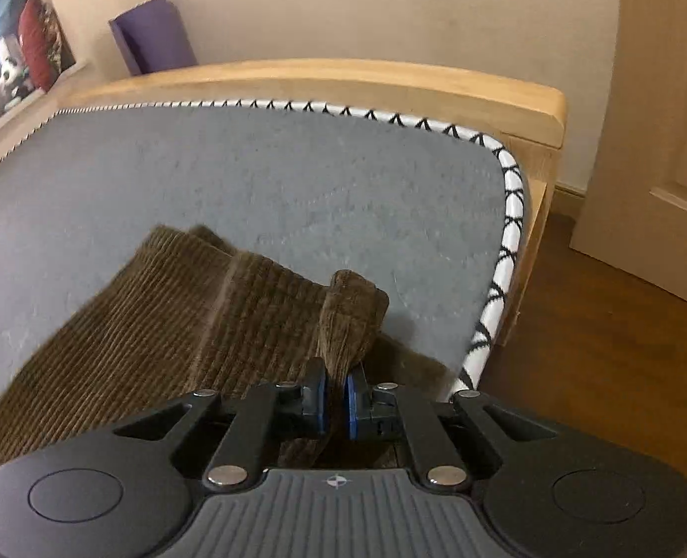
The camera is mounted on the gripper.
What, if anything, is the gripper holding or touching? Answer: The gripper is pinching a fold of brown ribbed fabric between its fingers.
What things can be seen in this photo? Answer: A brown ribbed cloth, a grey padded surface with black-and-white edging, a light wooden frame, a brown floor, a wall, a door, a purple object and a black gripper are in view.
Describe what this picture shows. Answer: A black two-fingered gripper is pinching a brown ribbed fabric item that lies on a grey surface with black-and-white trim, set in a light wooden frame in a room.
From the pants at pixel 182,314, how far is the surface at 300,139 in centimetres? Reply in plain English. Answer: Estimated: 20.7cm.
